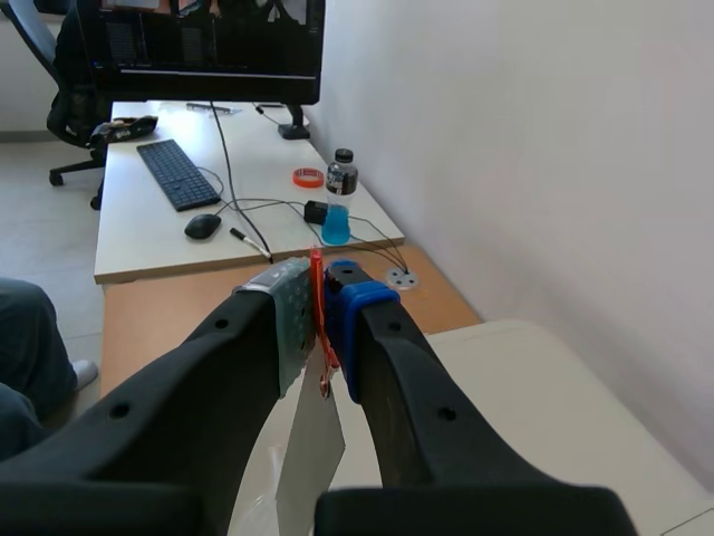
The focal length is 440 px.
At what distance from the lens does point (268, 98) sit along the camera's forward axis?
1.290m

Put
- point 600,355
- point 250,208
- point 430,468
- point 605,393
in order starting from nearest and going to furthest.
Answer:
1. point 430,468
2. point 605,393
3. point 600,355
4. point 250,208

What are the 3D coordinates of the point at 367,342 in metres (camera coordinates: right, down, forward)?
(0.001, 0.016, 0.093)

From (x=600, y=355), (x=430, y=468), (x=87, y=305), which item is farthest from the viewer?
(x=87, y=305)

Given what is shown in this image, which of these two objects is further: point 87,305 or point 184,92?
point 87,305

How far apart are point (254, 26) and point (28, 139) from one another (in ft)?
7.852

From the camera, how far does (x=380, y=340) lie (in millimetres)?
85

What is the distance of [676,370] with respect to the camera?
562mm

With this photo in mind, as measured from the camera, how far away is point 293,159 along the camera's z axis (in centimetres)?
140.8

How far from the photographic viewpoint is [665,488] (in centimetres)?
41.6

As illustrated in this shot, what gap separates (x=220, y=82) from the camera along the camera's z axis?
4.011ft

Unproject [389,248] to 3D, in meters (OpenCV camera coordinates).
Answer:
(0.065, -0.042, 1.084)

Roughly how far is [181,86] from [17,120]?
2.219 meters

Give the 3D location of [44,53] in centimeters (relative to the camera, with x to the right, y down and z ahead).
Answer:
(-133.1, -88.4, 179.3)

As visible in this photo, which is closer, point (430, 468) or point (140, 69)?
point (430, 468)

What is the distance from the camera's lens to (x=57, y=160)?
2631mm

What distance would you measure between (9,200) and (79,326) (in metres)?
1.135

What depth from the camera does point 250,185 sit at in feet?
4.033

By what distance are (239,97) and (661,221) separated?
3.654 ft

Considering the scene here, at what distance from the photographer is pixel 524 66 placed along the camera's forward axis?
715mm

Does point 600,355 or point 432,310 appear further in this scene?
point 432,310

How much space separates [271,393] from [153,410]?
43 millimetres

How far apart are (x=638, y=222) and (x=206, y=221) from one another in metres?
0.856
